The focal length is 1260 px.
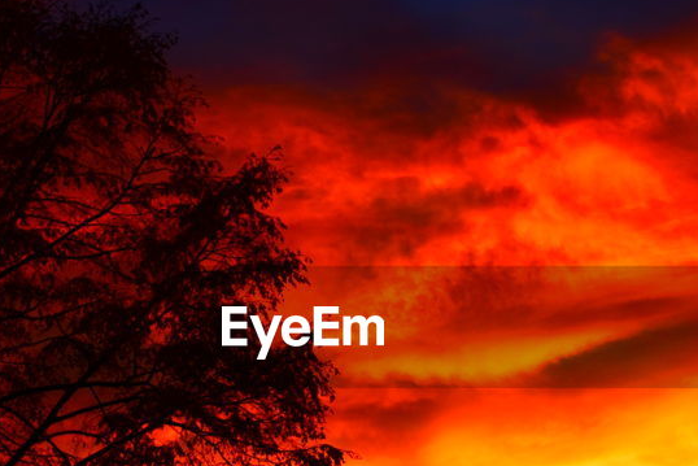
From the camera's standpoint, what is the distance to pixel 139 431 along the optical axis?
16.6m

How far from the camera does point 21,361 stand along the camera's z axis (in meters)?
17.2

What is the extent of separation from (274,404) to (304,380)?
50cm

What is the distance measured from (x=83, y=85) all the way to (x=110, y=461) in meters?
5.30

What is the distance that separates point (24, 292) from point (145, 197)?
7.01 feet

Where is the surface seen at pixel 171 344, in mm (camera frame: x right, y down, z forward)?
(-2350, 1491, 16858)

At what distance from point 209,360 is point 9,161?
12.9 ft

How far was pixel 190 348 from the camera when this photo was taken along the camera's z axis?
1671 cm

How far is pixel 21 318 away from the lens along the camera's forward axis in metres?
17.2

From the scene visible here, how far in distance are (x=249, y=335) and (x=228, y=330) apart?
0.29m

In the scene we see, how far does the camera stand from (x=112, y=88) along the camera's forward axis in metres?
18.0

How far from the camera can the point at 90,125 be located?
1801cm

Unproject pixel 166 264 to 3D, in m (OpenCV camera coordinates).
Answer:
(-2.46, 0.43, 17.24)

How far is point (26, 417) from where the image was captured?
56.1 feet

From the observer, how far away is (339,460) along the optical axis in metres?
16.8

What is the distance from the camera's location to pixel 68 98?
18.0m

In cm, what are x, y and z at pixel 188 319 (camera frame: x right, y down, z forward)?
(-214, 117, 1695)

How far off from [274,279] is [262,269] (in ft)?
0.69
